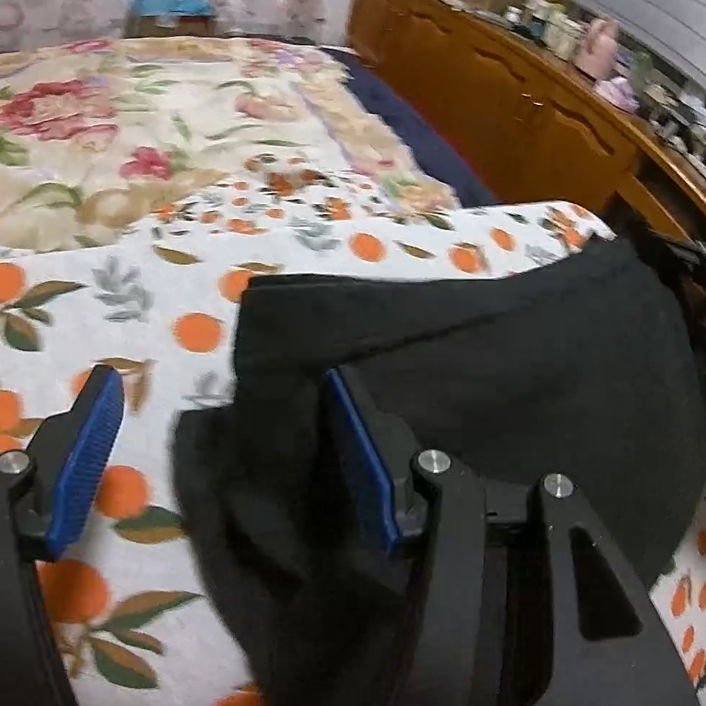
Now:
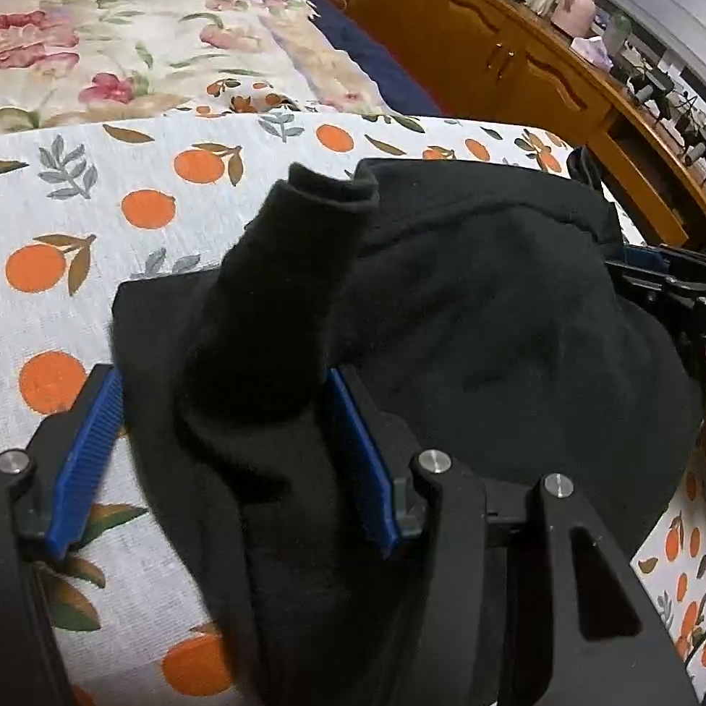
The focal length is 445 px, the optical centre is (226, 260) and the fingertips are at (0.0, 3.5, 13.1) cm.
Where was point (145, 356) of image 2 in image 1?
[200, 473]
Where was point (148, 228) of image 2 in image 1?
[199, 352]
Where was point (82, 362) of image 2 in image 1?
[145, 475]
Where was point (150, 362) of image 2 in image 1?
[204, 478]
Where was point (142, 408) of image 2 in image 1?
[198, 518]
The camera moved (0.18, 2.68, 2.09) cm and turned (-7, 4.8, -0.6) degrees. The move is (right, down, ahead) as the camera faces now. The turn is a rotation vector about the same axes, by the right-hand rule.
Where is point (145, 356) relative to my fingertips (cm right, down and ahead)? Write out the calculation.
In image 1: (200, 473)
Lens distortion: too large to triangulate
Estimated depth: about 12.5 cm
Right of the camera = (x - centre x) * depth / focal length = (145 - 226) * 12.5 / 445 = -2.3 cm
Down from the camera = (y - centre y) * depth / focal length = (356 - 260) * 12.5 / 445 = 2.7 cm
From the fingertips = (right, down, depth) - fingertips = (-2.3, 2.7, 12.5) - (0.0, 3.5, 13.1) = (-2.3, -0.8, -0.6) cm
Between the fingers? maybe
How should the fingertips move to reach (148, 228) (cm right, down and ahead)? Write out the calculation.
In image 1: (199, 352)
Lens distortion: small
With the camera's turn undone = (199, 352) rotated by (7, -4.8, 0.6) degrees = (161, 296)
Disparity in y = 296 - 228 = 68 px
Pixels from centre = 296 - 260 = 36 px
Depth = (focal length * move down - pixels from centre * move ahead) / disparity = (445 * 2.68 - 36 * 2.09) / 68 = (1192.6 - 75.24) / 68 = 1117.36 / 68 = 16.4 cm
Right of the camera = (x - centre x) * depth / focal length = (148 - 226) * 16.4 / 445 = -2.9 cm
Down from the camera = (y - centre y) * depth / focal length = (228 - 260) * 16.4 / 445 = -1.2 cm
From the fingertips = (right, down, depth) - fingertips = (-2.9, -1.2, 16.4) - (0.0, 3.5, 13.1) = (-2.9, -4.7, 3.3) cm
Between the fingers? no
